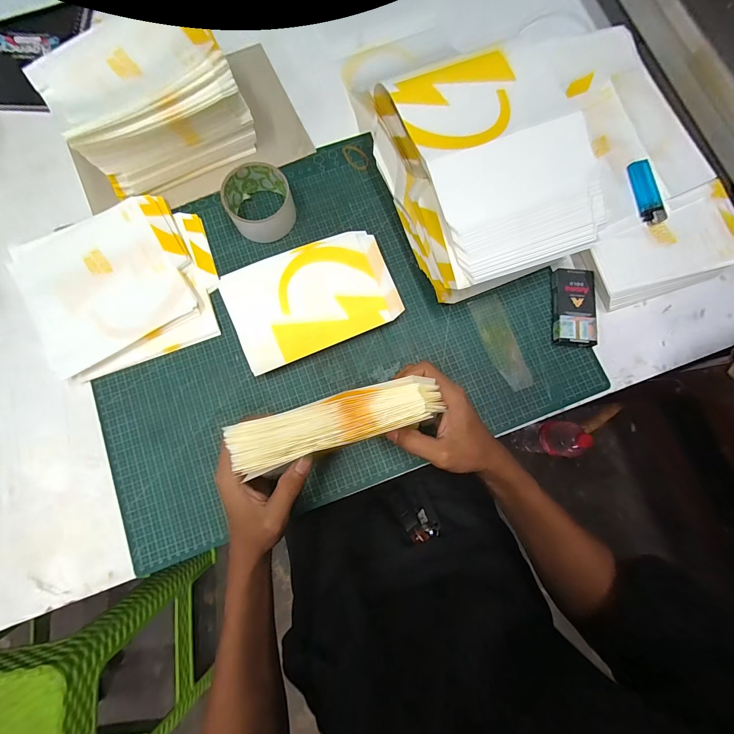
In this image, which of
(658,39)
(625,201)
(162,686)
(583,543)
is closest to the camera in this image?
(583,543)

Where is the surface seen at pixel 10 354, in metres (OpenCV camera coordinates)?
(-0.439, -0.016, 0.417)

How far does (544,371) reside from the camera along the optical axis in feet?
1.39

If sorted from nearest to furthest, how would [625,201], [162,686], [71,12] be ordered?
[625,201] < [71,12] < [162,686]

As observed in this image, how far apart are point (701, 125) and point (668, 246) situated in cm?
19.4

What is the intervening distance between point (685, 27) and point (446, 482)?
68.0 cm

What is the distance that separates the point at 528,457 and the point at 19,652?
4.329 feet

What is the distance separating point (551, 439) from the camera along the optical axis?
85.6 centimetres

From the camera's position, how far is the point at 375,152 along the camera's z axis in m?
0.43

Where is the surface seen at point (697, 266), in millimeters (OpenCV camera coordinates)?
(408, -124, 419)

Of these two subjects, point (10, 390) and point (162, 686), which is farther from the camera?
point (162, 686)

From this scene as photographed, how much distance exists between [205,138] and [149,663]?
1.33 meters

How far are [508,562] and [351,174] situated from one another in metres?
0.57

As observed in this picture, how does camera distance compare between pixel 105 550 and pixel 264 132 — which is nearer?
pixel 105 550

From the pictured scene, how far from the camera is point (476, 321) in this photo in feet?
1.42

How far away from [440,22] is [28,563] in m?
0.93

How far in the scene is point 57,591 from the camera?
1.221ft

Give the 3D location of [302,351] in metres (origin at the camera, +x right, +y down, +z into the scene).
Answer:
(-0.075, -0.018, 0.398)

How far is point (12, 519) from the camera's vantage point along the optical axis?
1.258 ft

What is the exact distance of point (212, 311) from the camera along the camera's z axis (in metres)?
0.42

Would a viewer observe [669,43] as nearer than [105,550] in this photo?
No

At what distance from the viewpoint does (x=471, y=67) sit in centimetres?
37.8

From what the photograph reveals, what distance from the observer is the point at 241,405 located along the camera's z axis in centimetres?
40.9
